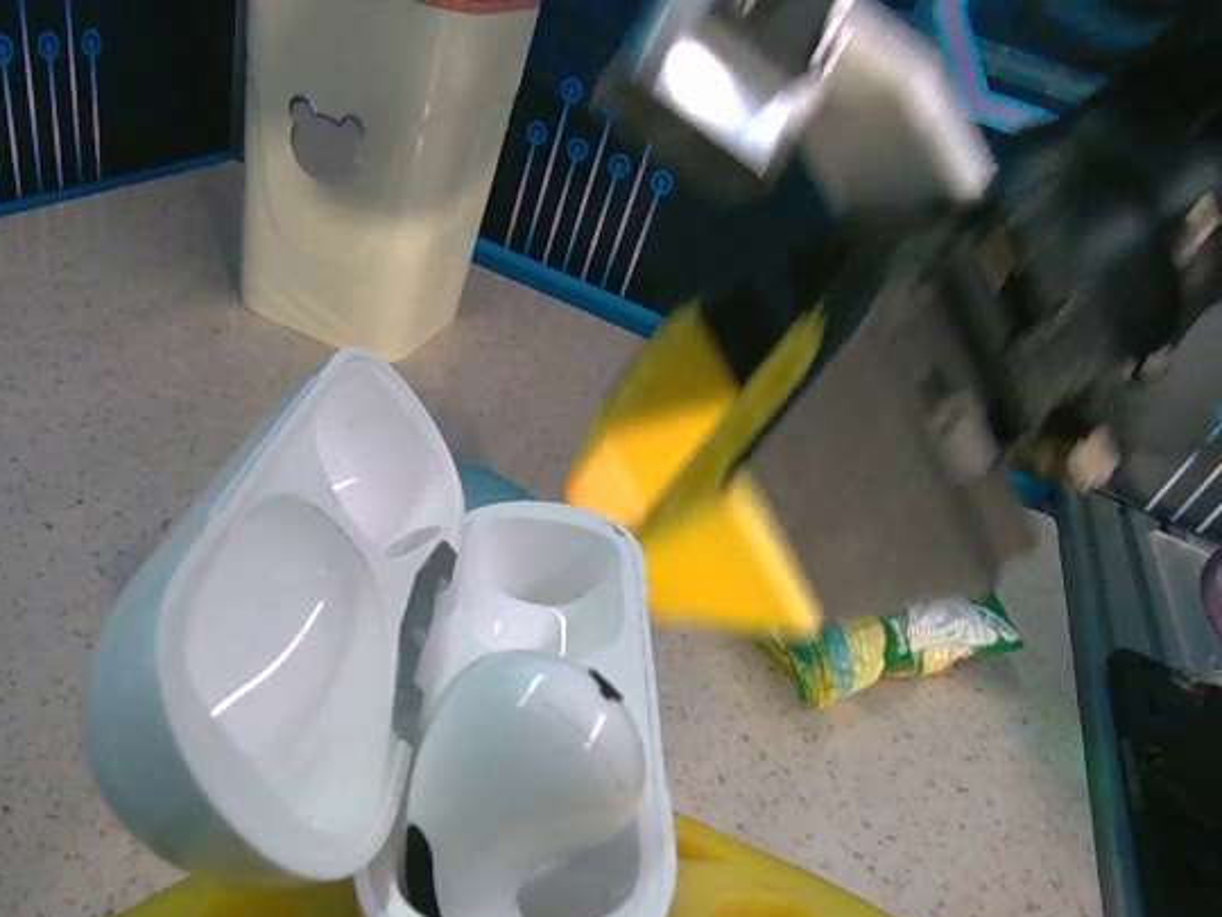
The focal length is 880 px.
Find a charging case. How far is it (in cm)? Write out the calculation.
Location: (263, 689)
Endpoints: (182, 521), (664, 915)
Span in the image = √((664 − 182)² + (915 − 521)²) = 623 px
Real span ≈ 4.0 cm
Depth = focal length × real span ÷ span in the image = 880 × 4.0 ÷ 623 = 5.7 cm
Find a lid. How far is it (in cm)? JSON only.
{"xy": [243, 748], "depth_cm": 4.9}
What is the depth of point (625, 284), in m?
0.734
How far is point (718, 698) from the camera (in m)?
0.390
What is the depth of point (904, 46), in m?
0.168
